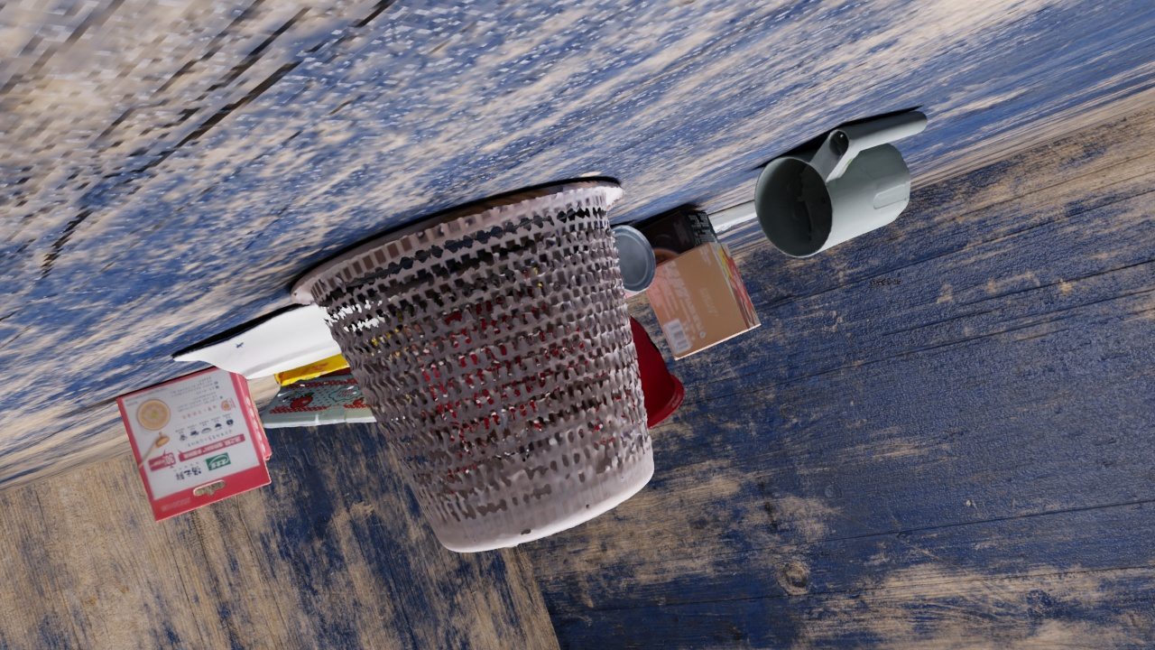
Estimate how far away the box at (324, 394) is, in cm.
101.3
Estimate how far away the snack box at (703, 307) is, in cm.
82.4
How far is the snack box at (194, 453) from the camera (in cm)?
82.3
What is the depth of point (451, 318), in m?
0.804
